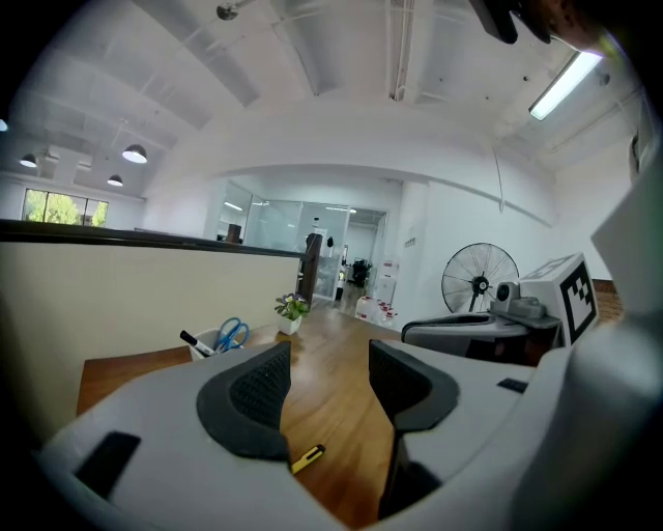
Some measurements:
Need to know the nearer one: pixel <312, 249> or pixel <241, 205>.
Pixel <312, 249> is closer to the camera.
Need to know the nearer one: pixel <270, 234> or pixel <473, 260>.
Pixel <473, 260> is closer to the camera.
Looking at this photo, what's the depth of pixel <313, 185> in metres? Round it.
Its depth is about 3.6 m.
